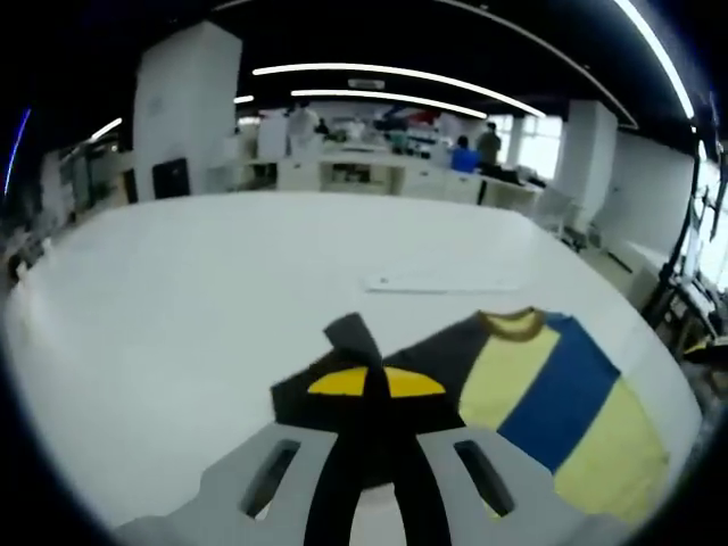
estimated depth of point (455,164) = 235.7 centimeters.
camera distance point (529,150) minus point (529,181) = 113.5 centimeters.
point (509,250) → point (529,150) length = 551.9 centimeters.
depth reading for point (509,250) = 57.4 centimeters.
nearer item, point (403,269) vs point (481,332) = Point (481,332).
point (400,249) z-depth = 51.4 centimeters.
